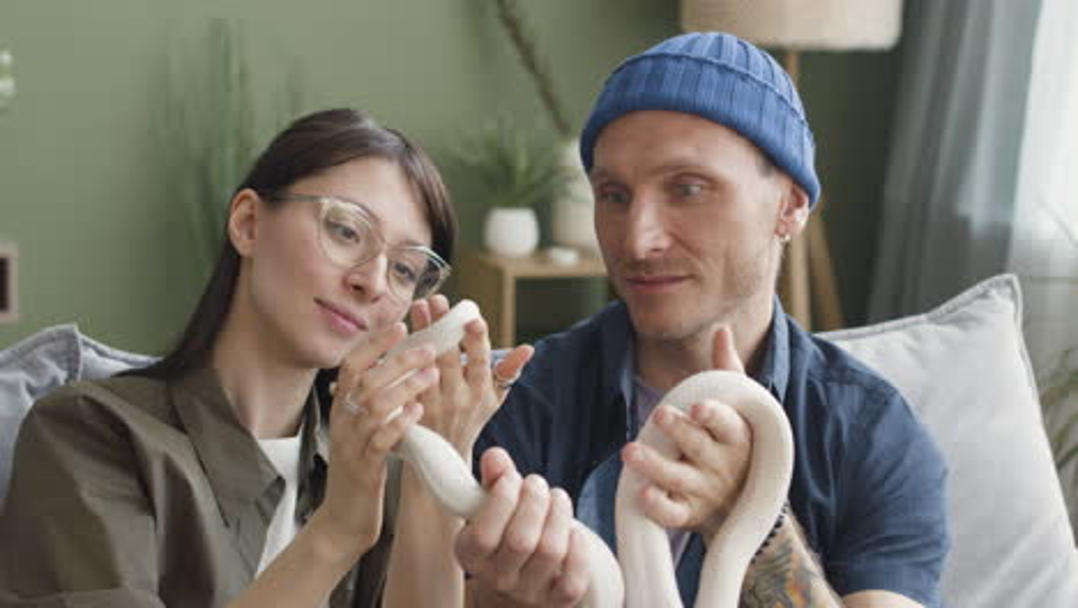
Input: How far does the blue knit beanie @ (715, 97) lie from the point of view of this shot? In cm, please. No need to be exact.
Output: 163 cm
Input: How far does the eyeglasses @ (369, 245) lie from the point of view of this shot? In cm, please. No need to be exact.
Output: 167 cm
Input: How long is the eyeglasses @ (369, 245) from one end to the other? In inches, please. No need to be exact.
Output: 6 in
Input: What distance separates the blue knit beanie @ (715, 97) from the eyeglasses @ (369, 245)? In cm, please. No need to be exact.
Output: 29 cm
